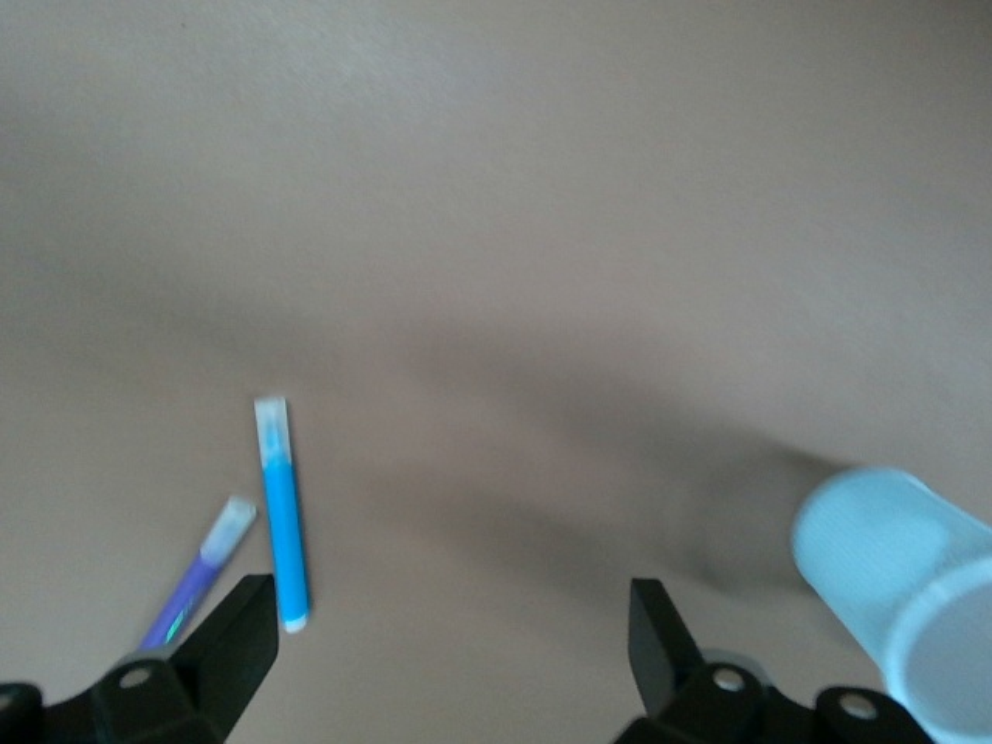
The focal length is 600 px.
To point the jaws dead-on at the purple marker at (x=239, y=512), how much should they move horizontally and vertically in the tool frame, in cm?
Left by 12.9 cm / down by 3.3 cm.

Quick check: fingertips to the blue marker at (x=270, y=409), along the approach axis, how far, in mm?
151 mm.

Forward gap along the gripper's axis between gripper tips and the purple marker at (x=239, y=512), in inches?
6.2 in.

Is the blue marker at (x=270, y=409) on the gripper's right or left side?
Left.

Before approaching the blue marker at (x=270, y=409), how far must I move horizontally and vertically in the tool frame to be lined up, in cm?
Left by 10.6 cm / up by 2.4 cm.

